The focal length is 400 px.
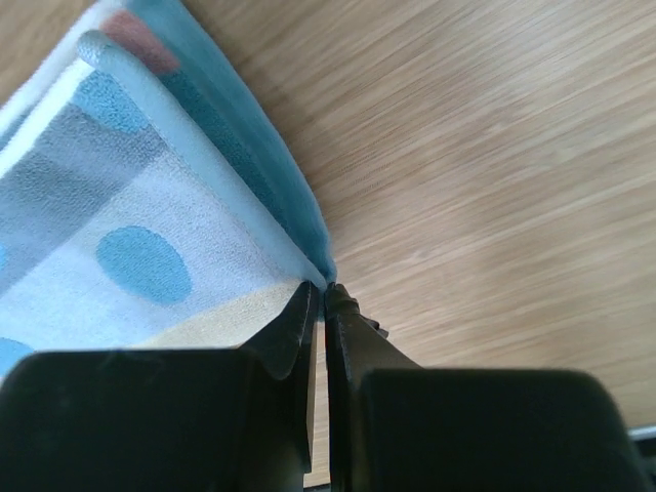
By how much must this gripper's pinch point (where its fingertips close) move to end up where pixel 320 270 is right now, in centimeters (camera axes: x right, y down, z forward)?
(-0.1, -0.8, 0.9)

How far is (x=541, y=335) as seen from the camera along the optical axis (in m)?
0.193

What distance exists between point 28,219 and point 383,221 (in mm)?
150

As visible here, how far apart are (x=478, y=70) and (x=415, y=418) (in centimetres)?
12.3

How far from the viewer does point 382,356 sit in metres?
0.084

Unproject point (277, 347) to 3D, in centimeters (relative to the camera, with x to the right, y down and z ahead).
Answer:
(-1.1, 2.2, 8.8)

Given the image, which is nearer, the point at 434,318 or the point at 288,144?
the point at 288,144

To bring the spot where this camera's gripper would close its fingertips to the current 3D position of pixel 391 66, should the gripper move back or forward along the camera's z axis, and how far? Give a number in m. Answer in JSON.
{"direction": "back", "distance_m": 0.021}

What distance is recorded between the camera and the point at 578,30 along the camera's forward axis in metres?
0.117

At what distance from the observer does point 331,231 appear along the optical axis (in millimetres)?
168

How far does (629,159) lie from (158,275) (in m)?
0.191

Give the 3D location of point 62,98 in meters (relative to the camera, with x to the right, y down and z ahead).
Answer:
(-0.091, -0.050, 0.134)

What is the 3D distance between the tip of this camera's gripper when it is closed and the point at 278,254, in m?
0.022

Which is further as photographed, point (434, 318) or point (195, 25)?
point (434, 318)

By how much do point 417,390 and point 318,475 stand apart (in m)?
0.313

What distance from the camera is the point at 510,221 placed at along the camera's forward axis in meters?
0.157

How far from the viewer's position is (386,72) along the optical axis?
0.129 metres

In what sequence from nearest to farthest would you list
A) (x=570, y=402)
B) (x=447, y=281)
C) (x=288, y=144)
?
(x=570, y=402)
(x=288, y=144)
(x=447, y=281)

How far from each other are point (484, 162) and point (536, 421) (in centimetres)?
12.7

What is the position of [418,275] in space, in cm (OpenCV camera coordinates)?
(3.9, 1.3, 17.8)

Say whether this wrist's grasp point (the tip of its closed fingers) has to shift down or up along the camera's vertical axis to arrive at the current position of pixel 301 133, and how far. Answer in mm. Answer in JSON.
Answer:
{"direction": "up", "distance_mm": 58}

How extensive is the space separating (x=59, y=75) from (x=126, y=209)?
0.051 metres

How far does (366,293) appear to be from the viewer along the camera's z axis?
7.37 inches

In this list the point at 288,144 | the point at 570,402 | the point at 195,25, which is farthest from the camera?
the point at 288,144

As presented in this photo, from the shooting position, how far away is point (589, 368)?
0.666ft

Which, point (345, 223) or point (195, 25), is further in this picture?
point (345, 223)

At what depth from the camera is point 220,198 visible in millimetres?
142
